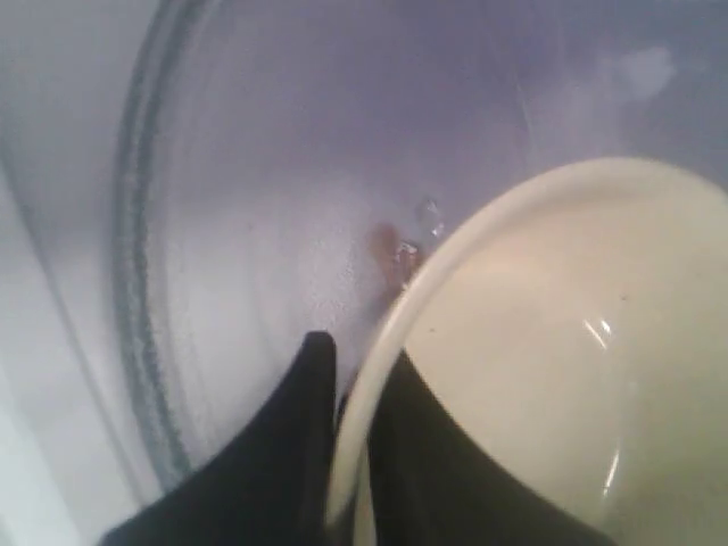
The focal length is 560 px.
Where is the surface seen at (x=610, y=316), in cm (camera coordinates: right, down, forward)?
(6.9, 1.9, 15.7)

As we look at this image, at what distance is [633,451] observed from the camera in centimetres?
15.5

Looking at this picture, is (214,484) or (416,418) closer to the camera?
(214,484)

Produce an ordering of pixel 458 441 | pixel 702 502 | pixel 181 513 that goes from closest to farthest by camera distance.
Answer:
pixel 181 513, pixel 458 441, pixel 702 502

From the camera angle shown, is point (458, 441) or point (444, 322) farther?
point (444, 322)

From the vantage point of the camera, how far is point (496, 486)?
73 mm

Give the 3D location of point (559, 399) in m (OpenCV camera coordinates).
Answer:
(0.056, 0.043, 0.161)

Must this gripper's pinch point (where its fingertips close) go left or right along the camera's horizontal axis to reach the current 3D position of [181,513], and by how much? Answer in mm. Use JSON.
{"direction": "left", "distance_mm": 19}

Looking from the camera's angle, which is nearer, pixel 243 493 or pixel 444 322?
pixel 243 493

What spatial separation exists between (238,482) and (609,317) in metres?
0.122

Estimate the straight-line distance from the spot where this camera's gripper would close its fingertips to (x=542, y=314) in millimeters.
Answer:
66

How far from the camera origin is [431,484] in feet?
0.239

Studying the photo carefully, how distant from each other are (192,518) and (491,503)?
0.035 metres

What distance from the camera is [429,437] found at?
8.5 centimetres

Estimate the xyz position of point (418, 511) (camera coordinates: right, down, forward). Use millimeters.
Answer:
(7, 32, 70)

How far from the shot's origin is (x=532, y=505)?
0.069m

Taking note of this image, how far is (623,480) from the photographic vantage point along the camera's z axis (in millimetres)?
154

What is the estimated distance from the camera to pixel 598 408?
0.526 feet

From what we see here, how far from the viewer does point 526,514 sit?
0.066 m

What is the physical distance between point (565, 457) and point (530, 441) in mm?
11

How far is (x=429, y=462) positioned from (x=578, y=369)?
98mm

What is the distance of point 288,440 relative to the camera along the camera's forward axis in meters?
0.081

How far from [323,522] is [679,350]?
0.352 ft

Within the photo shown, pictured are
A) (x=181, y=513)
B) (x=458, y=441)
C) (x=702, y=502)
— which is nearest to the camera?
(x=181, y=513)

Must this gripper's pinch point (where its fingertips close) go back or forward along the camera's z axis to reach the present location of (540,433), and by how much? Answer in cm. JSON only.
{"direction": "forward", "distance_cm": 3.8}

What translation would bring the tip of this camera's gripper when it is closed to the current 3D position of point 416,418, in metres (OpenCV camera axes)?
(0.009, -0.005, -0.030)

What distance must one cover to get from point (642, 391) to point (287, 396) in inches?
4.26
